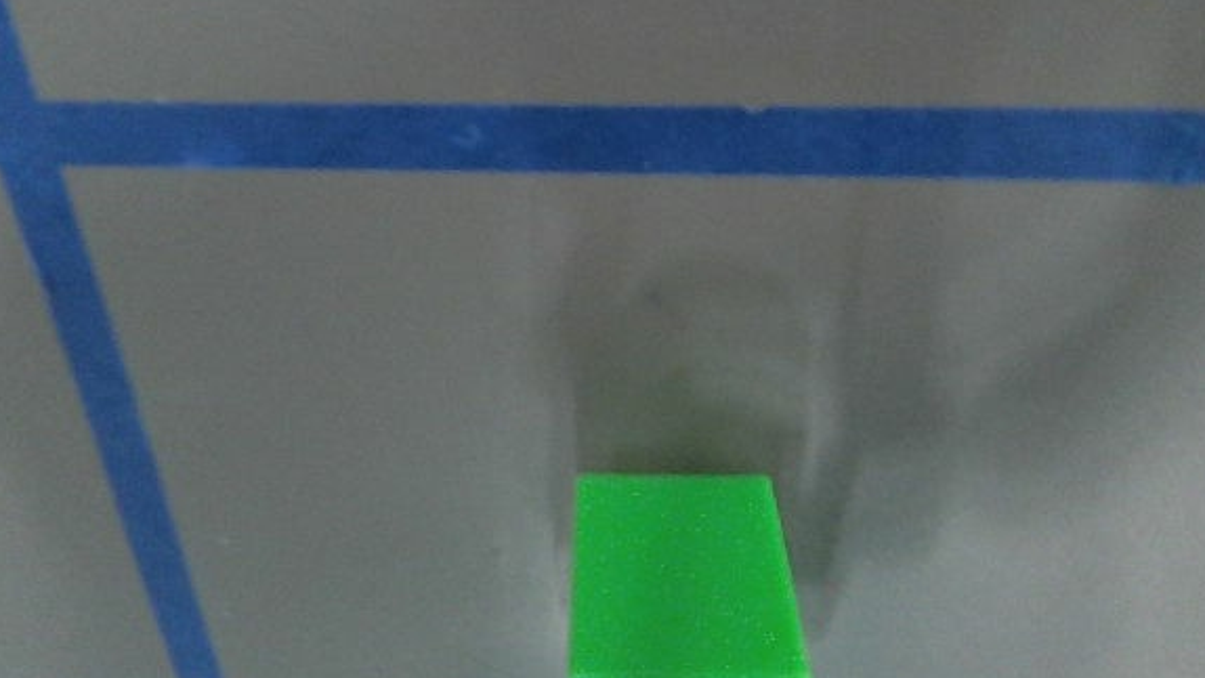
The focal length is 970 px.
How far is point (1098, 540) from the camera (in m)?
0.16
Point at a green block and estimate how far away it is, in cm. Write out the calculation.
Location: (685, 618)
Edge pixels: (572, 603), (794, 603)
Apparent span = 794 - 572 = 222 px
Physical span ≈ 3.0 cm
Depth = focal length * physical span / apparent span = 970 * 3.0 / 222 = 13.1 cm
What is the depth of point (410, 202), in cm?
14.3
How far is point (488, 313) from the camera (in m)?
0.15
